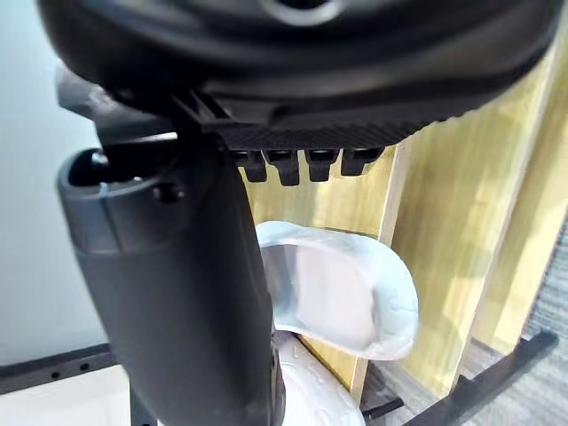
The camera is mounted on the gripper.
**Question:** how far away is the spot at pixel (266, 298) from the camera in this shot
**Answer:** 7.1 centimeters

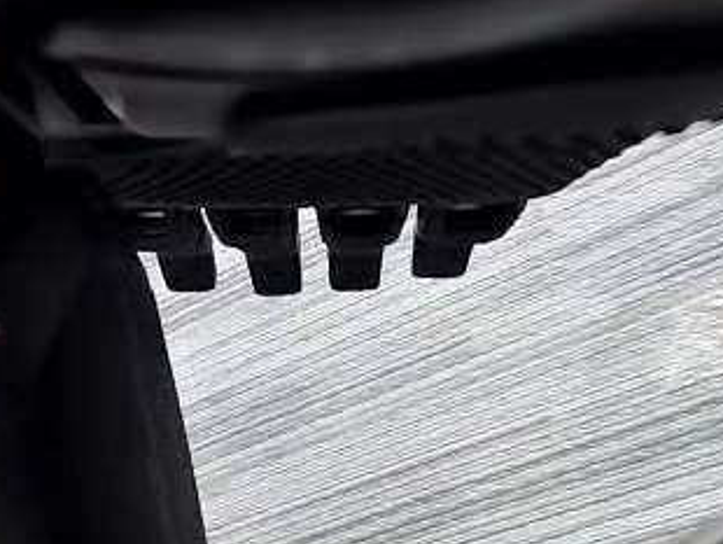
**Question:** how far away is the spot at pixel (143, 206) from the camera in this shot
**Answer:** 6.1 centimeters

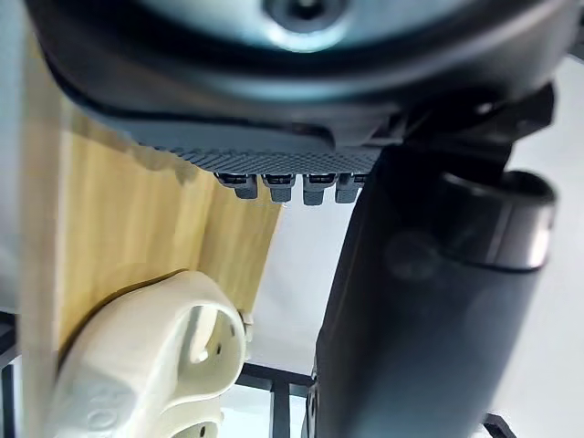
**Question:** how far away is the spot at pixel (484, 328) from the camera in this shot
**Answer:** 4.9 centimeters

